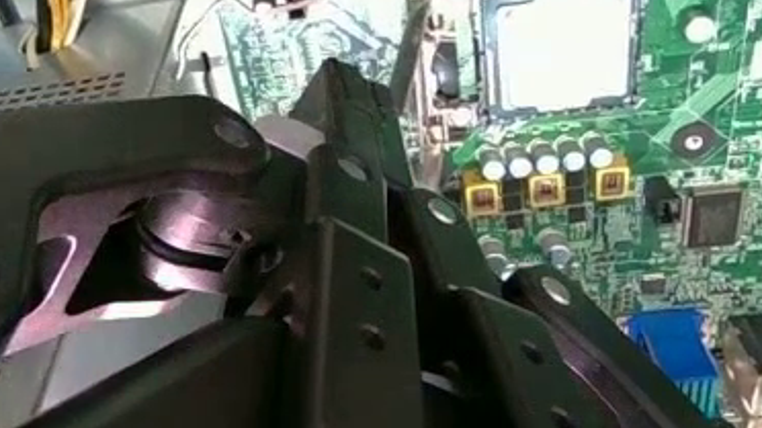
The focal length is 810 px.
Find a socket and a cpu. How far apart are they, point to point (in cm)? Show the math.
Socket: at (443, 48), depth ~ 21.1 cm
Cpu: at (560, 41), depth ~ 20.5 cm
Offset in the image plane ~ 2.9 cm
Depth offset = 21.1 - 20.5 = 0.6 cm
Distance = sqrt(offset in the image plane**2 + depth offset**2) = sqrt(2.9**2 + 0.6**2) = 3.0 cm
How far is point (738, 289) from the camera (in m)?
0.26
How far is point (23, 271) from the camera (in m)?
0.07
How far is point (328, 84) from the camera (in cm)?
15.3
